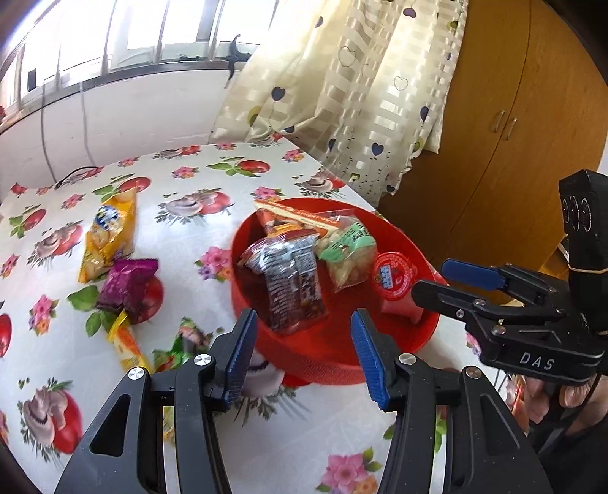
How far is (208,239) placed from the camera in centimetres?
27.4

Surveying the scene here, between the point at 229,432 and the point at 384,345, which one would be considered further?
the point at 229,432

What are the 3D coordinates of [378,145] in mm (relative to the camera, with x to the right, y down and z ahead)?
(273, -392, 738)

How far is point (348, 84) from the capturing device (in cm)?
42.8

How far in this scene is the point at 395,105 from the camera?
2.060 feet

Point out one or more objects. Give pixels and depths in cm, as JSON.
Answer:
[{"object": "glossy oilcloth", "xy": [197, 159], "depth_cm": 43.6}]

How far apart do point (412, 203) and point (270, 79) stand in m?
0.769

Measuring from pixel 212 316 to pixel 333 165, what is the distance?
0.733m

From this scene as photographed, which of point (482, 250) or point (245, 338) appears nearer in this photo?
point (245, 338)

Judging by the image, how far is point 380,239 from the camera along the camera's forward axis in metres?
0.298

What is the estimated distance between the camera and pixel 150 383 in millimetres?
61

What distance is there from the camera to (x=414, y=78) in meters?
0.541

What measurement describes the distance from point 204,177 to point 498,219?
93.7 cm

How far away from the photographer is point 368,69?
0.505m

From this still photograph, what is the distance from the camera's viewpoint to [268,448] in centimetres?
13.0

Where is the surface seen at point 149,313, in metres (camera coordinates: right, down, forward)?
(-0.147, 0.056, 0.186)

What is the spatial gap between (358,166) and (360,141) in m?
0.098

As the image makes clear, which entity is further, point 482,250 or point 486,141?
point 482,250
